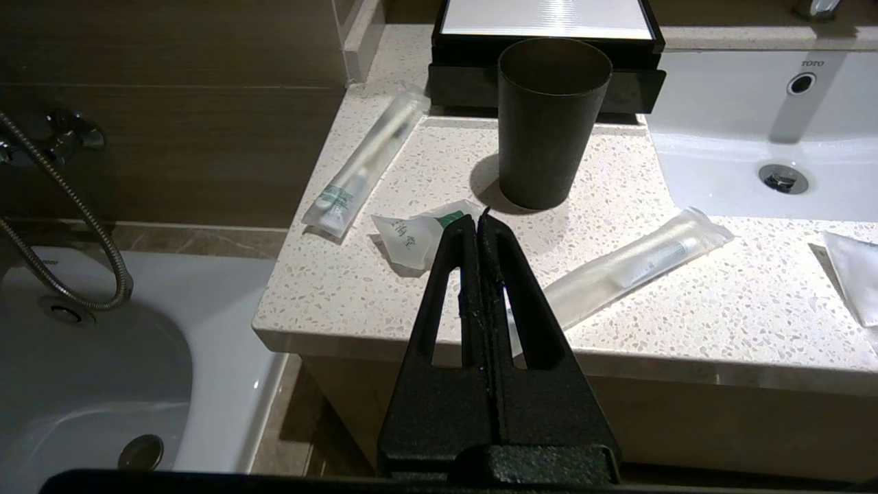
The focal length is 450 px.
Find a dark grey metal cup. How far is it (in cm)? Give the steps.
Position in the image: (556, 71)
Opposite edges: (512, 202), (563, 38)
Size in pixels = √((563 - 512)² + (202 - 38)²) = 172 px
True size ≈ 12.5 cm
Distance = focal length × true size / size in pixels = 450 × 12.5 / 172 = 32.7 cm
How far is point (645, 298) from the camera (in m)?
0.311
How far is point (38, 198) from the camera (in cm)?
72.9
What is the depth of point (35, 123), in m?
0.589
